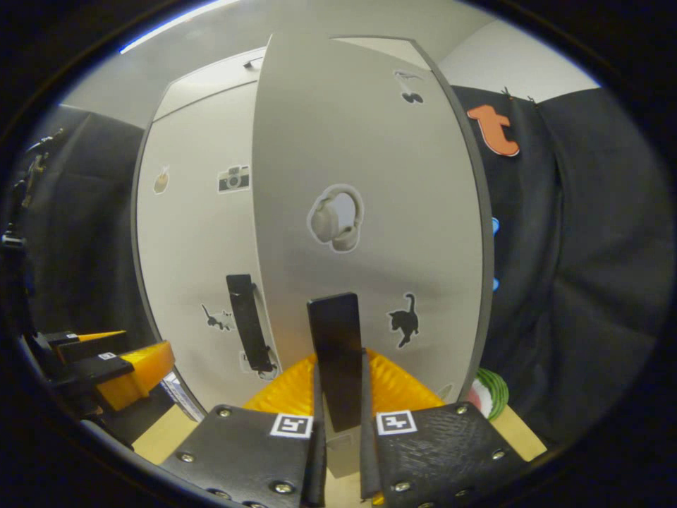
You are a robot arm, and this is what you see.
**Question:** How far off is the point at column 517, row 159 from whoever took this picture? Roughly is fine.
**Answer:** Roughly 55 cm from the viewpoint.

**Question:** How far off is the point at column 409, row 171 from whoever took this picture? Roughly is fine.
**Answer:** Roughly 19 cm from the viewpoint.

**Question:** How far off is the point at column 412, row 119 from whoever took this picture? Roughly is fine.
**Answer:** Roughly 19 cm from the viewpoint.

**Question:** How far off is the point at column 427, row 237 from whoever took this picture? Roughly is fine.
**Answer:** Roughly 20 cm from the viewpoint.

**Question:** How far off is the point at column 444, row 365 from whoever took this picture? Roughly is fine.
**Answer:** Roughly 23 cm from the viewpoint.

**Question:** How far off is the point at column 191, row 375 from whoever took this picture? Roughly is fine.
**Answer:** Roughly 27 cm from the viewpoint.

